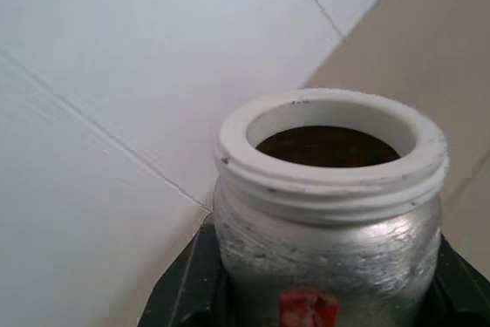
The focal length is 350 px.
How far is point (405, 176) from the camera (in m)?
0.053
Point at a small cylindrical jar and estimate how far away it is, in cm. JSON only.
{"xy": [349, 233], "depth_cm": 5.4}
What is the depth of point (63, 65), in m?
0.488
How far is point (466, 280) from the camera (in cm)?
6.5
